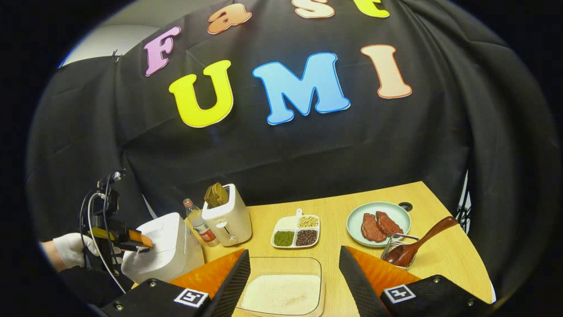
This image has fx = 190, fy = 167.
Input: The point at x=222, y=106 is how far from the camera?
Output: About 72 cm
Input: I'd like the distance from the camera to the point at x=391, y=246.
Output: About 32 cm
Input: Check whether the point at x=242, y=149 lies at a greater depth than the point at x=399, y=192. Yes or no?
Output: Yes
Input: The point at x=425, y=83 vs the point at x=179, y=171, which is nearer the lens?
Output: The point at x=425, y=83
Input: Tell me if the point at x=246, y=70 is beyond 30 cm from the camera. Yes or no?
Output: Yes
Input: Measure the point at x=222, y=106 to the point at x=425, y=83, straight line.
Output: About 93 cm
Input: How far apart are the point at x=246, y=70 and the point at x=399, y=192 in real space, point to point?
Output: About 84 cm
